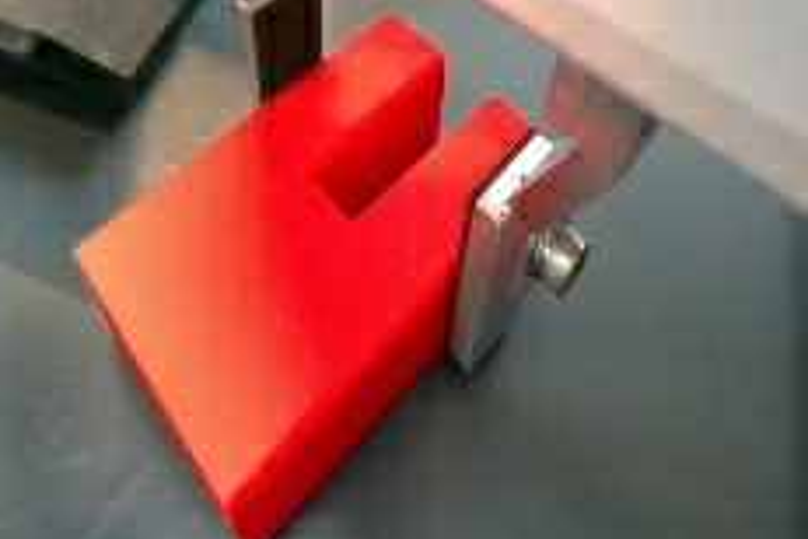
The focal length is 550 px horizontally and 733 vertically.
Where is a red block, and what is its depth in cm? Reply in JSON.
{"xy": [281, 292], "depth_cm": 12.5}
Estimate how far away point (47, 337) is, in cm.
14.2
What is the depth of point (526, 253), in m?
0.119
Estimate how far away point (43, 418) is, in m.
0.133
